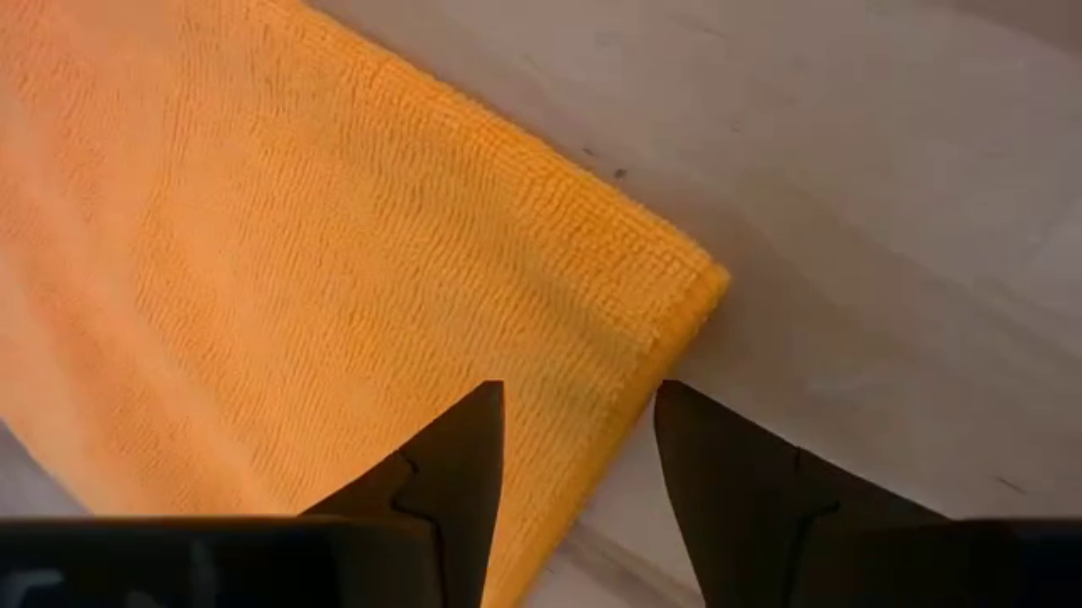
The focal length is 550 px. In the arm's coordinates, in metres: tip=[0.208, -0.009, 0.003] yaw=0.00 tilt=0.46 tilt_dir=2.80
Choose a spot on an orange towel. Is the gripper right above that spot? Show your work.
Orange towel: pixel (306, 250)
Going straight down, the gripper lands at: (611, 381)
Gap right in the image ≈ -0.085 m
Gap up in the image ≈ 0.024 m
Image right, in the arm's axes = (cos(yaw), sin(yaw)) = (cos(0.00), sin(0.00)) = (1.000, 0.000)
Image up, in the arm's axes = (-sin(yaw), cos(yaw)) = (0.000, 1.000)
Move = gap right * image right + gap up * image up = -0.085 * (1.000, 0.000) + 0.024 * (0.000, 1.000) = (-0.085, 0.024) m
Target = tip + move = (0.208, -0.009) + (-0.085, 0.024) = (0.123, 0.015) m
Length of the move = sqrt((-0.085)^2 + 0.024^2) = 0.088 m
Lined up (within 0.02 m)? 0.088 >= 0.02, so no
